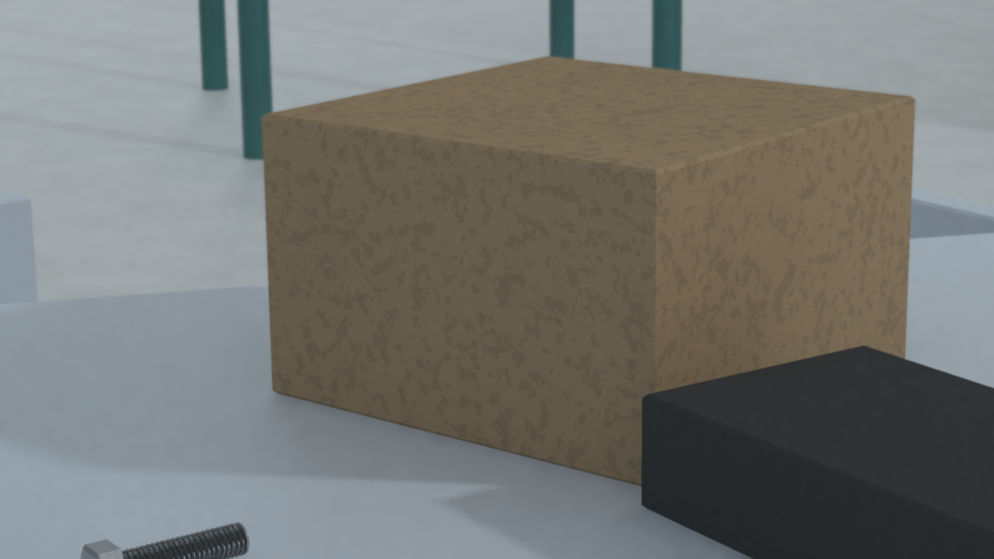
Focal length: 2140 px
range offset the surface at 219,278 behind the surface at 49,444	42 inches
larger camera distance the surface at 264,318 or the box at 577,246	the surface at 264,318
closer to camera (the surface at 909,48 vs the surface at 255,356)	the surface at 255,356
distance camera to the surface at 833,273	18 inches
